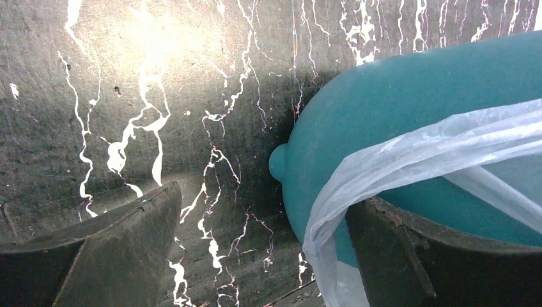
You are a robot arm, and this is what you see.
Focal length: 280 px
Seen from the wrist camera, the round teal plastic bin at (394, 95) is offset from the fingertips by 2.7 in to the right.
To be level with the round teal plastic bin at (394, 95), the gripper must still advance 1.2 in.
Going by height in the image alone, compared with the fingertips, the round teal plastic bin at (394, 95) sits higher.
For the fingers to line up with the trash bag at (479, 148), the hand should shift 3.3 in to the right.
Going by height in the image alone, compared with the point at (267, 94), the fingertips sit lower.
